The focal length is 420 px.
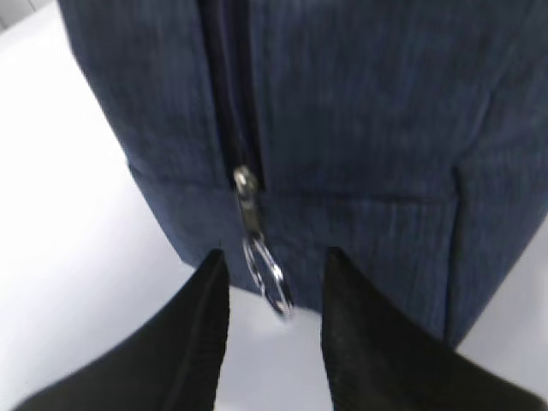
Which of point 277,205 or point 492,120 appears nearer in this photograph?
point 492,120

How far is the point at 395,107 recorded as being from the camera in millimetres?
85

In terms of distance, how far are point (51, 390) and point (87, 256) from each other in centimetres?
19.5

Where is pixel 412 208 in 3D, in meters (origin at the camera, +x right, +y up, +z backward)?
(0.035, -0.005, -0.108)

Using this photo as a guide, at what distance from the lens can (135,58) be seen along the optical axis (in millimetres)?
101

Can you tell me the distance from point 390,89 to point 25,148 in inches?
13.18

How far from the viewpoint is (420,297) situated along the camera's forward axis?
132 millimetres

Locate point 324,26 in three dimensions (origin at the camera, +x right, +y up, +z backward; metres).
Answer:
(0.009, 0.029, -0.076)

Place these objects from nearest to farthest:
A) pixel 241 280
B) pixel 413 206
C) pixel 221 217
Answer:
pixel 413 206, pixel 221 217, pixel 241 280

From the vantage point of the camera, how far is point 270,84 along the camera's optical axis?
3.50 inches

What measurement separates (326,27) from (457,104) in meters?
0.03

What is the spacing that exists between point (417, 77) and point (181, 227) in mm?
102

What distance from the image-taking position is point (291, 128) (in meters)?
0.10

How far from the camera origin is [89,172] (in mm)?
293

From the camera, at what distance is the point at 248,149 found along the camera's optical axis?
0.11 meters

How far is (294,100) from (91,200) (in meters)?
0.22

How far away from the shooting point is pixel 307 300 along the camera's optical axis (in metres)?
0.17

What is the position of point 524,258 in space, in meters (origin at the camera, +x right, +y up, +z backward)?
(0.107, -0.030, -0.183)

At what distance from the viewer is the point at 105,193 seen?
10.78 inches

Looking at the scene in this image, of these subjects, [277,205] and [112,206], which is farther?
[112,206]

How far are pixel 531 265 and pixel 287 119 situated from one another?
14.5 centimetres

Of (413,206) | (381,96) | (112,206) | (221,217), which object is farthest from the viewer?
(112,206)
